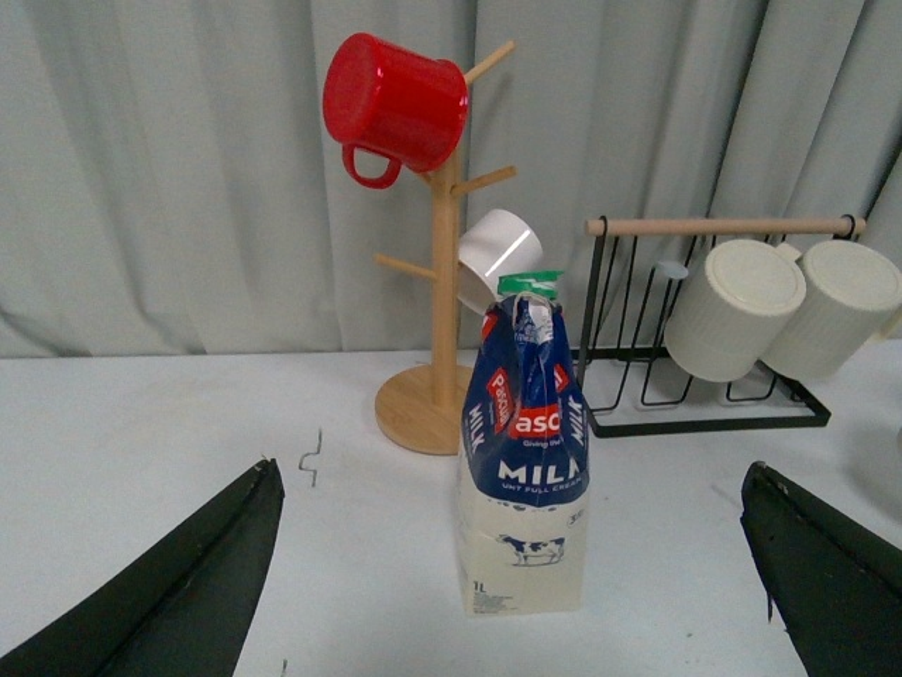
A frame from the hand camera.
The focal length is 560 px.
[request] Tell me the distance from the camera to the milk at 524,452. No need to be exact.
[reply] Maybe 0.27 m.
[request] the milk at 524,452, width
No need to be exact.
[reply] About 0.07 m.
